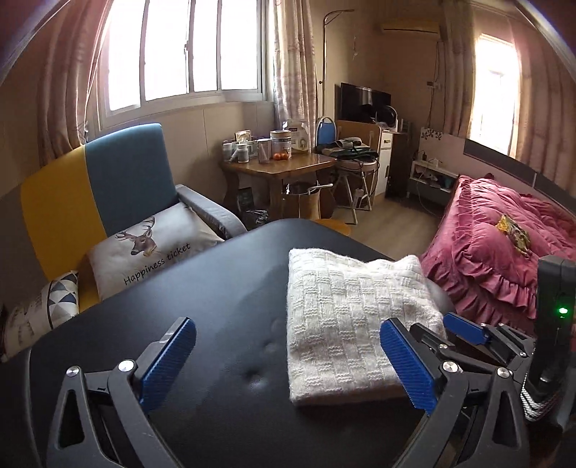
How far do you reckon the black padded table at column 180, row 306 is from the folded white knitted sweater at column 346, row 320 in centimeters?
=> It comes to 29.7 cm.
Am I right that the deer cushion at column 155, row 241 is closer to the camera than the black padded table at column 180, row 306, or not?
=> no
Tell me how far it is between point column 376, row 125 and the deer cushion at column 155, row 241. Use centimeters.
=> About 183.0 cm.
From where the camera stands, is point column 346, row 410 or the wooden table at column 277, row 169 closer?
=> Pretty sure it's point column 346, row 410.
